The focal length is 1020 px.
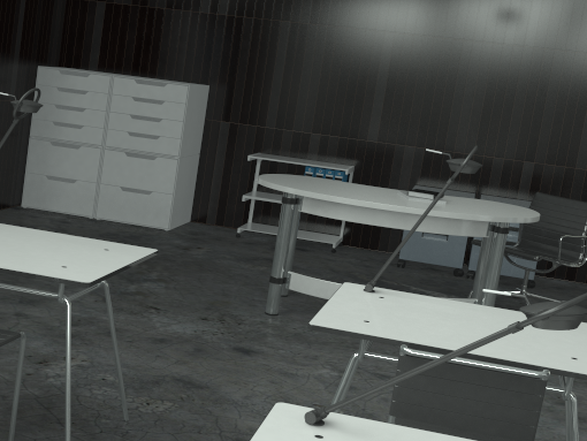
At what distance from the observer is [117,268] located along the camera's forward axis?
11.0 feet

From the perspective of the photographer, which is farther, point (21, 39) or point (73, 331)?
point (21, 39)

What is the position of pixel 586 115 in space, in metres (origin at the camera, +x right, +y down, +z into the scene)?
(2.23, -0.80, 7.94)

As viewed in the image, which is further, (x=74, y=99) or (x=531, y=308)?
(x=74, y=99)

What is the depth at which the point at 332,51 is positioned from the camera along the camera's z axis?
8233mm

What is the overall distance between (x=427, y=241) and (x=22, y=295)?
3.35 metres

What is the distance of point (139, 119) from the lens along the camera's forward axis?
8570mm

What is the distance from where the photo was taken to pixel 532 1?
7.91 m

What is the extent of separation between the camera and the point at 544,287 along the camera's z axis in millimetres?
7765

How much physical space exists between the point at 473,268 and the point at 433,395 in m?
5.01

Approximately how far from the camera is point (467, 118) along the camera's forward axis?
26.6ft

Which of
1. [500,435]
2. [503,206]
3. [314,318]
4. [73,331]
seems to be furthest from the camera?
[503,206]

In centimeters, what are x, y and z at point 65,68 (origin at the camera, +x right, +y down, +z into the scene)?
(-190, -126, 834)

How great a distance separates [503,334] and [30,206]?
6858 mm

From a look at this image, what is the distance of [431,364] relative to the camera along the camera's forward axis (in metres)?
2.00

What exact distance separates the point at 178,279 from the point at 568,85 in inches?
138

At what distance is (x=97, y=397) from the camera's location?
13.3 ft

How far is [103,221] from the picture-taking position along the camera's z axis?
26.5ft

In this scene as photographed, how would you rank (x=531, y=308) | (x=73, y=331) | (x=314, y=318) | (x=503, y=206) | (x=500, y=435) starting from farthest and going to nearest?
(x=503, y=206)
(x=73, y=331)
(x=314, y=318)
(x=500, y=435)
(x=531, y=308)

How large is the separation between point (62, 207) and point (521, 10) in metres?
3.94

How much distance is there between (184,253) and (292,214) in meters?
1.74

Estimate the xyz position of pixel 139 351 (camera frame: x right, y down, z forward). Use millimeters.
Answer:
(-714, 609, 4732)

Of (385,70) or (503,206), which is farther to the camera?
(385,70)
